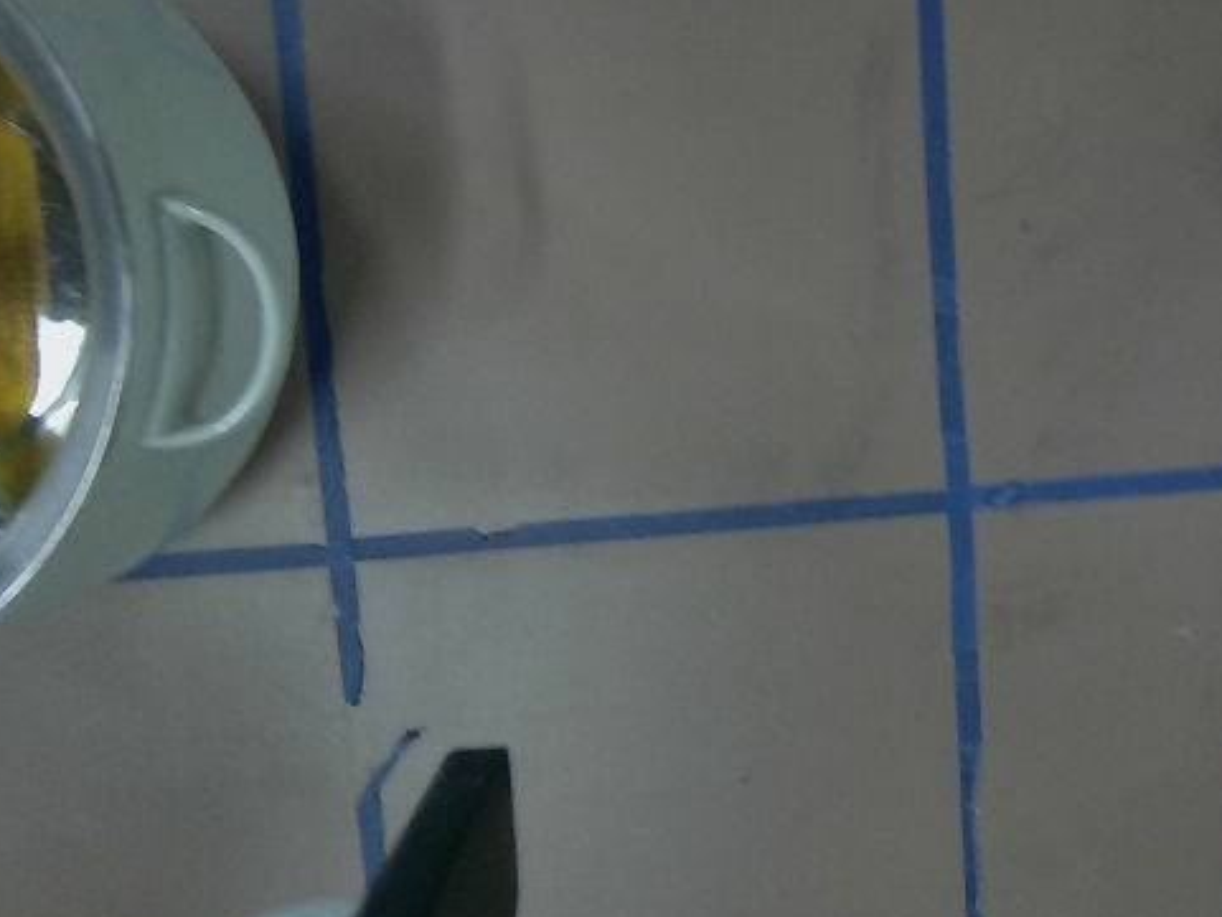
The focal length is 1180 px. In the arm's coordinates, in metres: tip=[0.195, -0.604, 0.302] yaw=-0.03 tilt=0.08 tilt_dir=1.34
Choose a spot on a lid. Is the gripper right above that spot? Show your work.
Lid: at (24, 303)
Where the gripper would land: (799, 458)
Gap right in the image ≈ -0.242 m
Gap up in the image ≈ 0.067 m
Image right, in the arm's axes = (cos(yaw), sin(yaw)) = (cos(-0.03), sin(-0.03)) = (1.000, -0.030)
Image up, in the arm's axes = (-sin(yaw), cos(yaw)) = (0.030, 1.000)
Move = gap right × image right + gap up × image up = -0.242 × (1.000, -0.030) + 0.067 × (0.030, 1.000) = (-0.240, 0.074) m
Target = tip + move = (0.195, -0.604) + (-0.240, 0.074) = (-0.045, -0.530) m
Distance to move = √((-0.240)² + 0.074²) = 0.251 m
Lined up (within 0.02 m)? 0.251 ≥ 0.02, so no
